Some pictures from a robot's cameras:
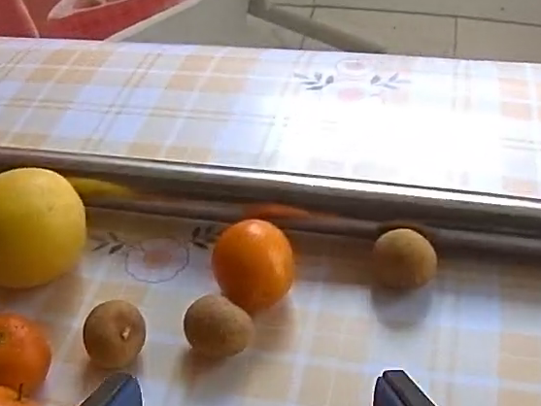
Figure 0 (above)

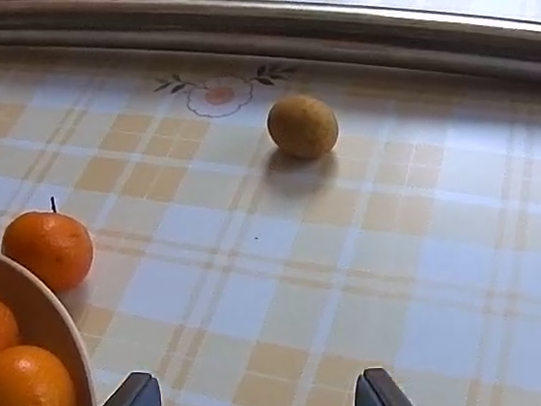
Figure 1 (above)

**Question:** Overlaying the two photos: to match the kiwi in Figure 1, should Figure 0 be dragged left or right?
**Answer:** right

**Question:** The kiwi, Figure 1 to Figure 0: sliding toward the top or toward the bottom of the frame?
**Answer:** toward the bottom

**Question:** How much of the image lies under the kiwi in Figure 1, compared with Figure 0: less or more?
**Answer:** more

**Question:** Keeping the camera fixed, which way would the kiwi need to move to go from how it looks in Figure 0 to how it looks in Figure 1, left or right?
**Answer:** right

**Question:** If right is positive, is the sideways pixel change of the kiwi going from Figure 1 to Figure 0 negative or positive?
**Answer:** negative

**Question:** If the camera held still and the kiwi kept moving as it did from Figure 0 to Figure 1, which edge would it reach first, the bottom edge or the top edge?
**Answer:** the top edge

